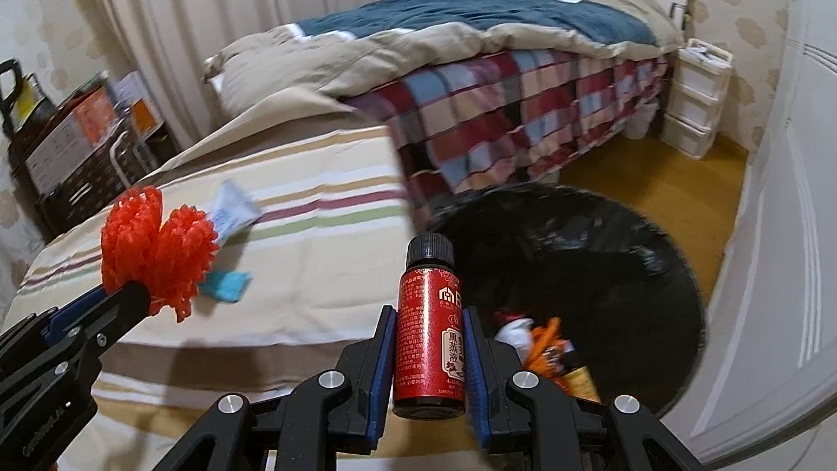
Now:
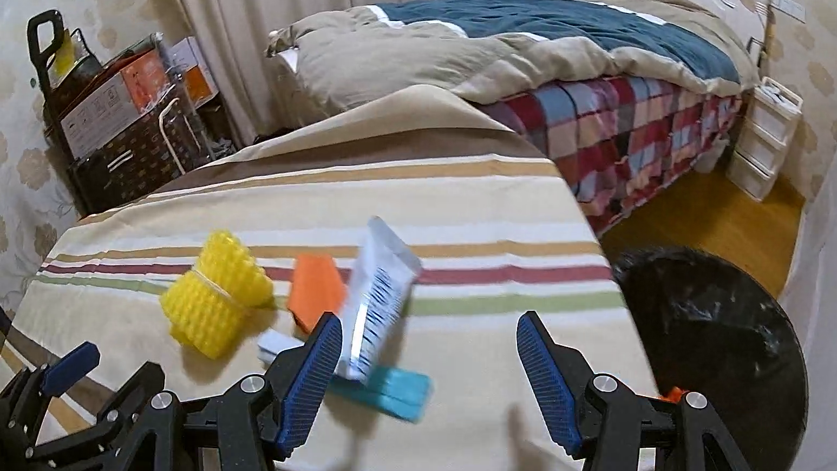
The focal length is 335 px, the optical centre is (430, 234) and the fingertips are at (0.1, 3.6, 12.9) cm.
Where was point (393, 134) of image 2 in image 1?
[268, 129]
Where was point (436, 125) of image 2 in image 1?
[296, 116]
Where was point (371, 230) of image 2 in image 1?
[223, 187]
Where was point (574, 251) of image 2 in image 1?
[372, 184]
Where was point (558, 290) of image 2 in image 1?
[351, 210]
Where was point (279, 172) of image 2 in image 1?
[191, 173]
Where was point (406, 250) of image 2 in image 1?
[253, 202]
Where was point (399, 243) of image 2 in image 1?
[248, 197]
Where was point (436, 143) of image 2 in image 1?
[298, 130]
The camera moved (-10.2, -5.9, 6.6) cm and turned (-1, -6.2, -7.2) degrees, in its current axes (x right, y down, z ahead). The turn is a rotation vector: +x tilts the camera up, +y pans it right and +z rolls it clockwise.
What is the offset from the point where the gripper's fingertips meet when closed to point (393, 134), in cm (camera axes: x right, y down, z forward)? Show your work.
In image 1: (268, 129)
Lens distortion: too large to triangulate
Depth ≈ 29.7 cm
Right of the camera ≈ -3.4 cm
Down from the camera ≈ -9.2 cm
From the fingertips = (right, down, depth) - fingertips = (-3.4, -9.2, 29.7) - (0.1, 3.6, 12.9) = (-3.5, -12.8, 16.8) cm
Between the fingers? no
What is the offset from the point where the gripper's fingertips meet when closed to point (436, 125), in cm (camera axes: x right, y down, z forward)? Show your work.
In image 1: (296, 116)
Lens distortion: too large to triangulate
Depth ≈ 29.0 cm
Right of the camera ≈ 0.5 cm
Down from the camera ≈ -9.8 cm
From the fingertips = (right, down, depth) - fingertips = (0.5, -9.8, 29.0) - (0.1, 3.6, 12.9) = (0.4, -13.4, 16.1) cm
Between the fingers? no
